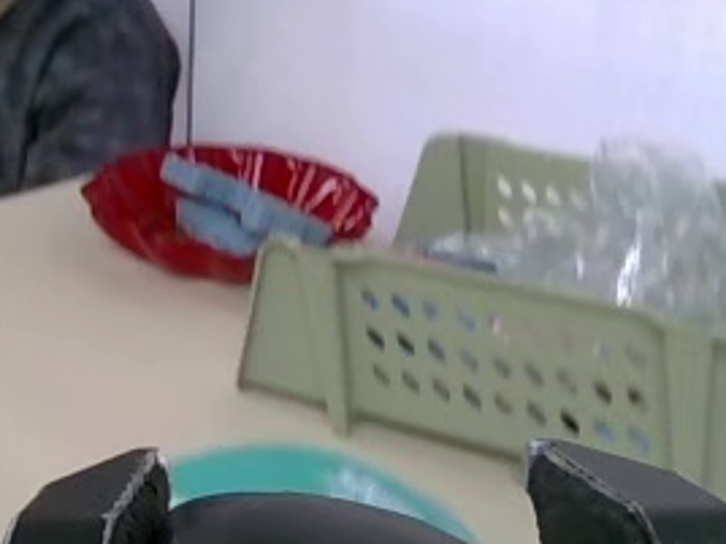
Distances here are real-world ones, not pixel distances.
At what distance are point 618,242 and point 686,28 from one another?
0.240m

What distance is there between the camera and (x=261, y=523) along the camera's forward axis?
0.082 metres

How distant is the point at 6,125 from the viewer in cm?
117.2

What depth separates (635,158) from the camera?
2.169ft

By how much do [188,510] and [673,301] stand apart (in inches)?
20.41

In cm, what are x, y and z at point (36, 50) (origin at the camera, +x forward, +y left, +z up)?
(116.2, 35.6, 24.0)

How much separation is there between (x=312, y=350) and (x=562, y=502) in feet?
1.747

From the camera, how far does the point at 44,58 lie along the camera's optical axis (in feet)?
3.781

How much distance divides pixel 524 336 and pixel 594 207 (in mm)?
132

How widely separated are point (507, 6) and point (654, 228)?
0.315 metres

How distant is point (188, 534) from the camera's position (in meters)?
0.081

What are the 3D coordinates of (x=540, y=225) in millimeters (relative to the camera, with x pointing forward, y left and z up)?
(738, -116, 29)

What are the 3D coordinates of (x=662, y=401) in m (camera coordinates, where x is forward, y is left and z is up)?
(0.538, -0.146, -0.065)

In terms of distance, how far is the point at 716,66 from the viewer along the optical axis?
30.49 inches

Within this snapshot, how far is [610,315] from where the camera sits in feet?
1.780

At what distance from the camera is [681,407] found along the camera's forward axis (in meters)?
0.531

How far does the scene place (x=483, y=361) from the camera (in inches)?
22.54
